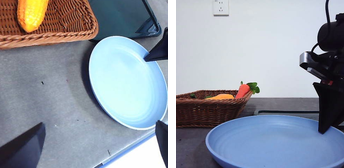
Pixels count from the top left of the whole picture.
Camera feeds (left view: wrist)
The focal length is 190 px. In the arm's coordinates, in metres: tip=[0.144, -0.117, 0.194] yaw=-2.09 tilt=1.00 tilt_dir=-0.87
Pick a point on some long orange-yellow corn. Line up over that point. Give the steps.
Long orange-yellow corn: at (33, 1)
Where the gripper would land: (39, 164)
Error right in the image ≈ -0.061 m
Error up in the image ≈ 0.217 m
Image right, in the arm's axes = (cos(yaw), sin(yaw)) = (cos(-2.09), sin(-2.09)) = (-0.496, -0.868)
Image up, in the arm's axes = (-sin(yaw), cos(yaw)) = (0.868, -0.496)
Move = error right · image right + error up · image up = -0.061 · (-0.496, -0.868) + 0.217 · (0.868, -0.496) = (0.219, -0.055) m
Goal = tip + move = (0.144, -0.117) + (0.219, -0.055) = (0.363, -0.172) m
Length of the move = √(0.219² + (-0.055)²) = 0.226 m
Lined up before the move (within 0.02 m)? 0.226 ≥ 0.02, so no
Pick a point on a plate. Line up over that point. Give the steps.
Plate: at (127, 85)
Where the gripper would land: (39, 164)
Error right in the image ≈ 0.155 m
Error up in the image ≈ 0.164 m
Image right, in the arm's axes = (cos(yaw), sin(yaw)) = (cos(-2.09), sin(-2.09)) = (-0.496, -0.868)
Image up, in the arm's axes = (-sin(yaw), cos(yaw)) = (0.868, -0.496)
Move = error right · image right + error up · image up = 0.155 · (-0.496, -0.868) + 0.164 · (0.868, -0.496) = (0.065, -0.216) m
Goal = tip + move = (0.144, -0.117) + (0.065, -0.216) = (0.209, -0.333) m
Length of the move = √(0.065² + (-0.216)²) = 0.226 m
Lined up before the move (within 0.02 m)? 0.226 ≥ 0.02, so no
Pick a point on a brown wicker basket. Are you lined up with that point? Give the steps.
Brown wicker basket: at (69, 22)
Where the gripper would land: (39, 164)
Error right in the image ≈ 0.006 m
Error up in the image ≈ 0.242 m
Image right, in the arm's axes = (cos(yaw), sin(yaw)) = (cos(-2.09), sin(-2.09)) = (-0.496, -0.868)
Image up, in the arm's axes = (-sin(yaw), cos(yaw)) = (0.868, -0.496)
Move = error right · image right + error up · image up = 0.006 · (-0.496, -0.868) + 0.242 · (0.868, -0.496) = (0.207, -0.125) m
Goal = tip + move = (0.144, -0.117) + (0.207, -0.125) = (0.351, -0.242) m
Length of the move = √(0.207² + (-0.125)²) = 0.242 m
Lined up (within 0.02 m)? 0.242 ≥ 0.02, so no
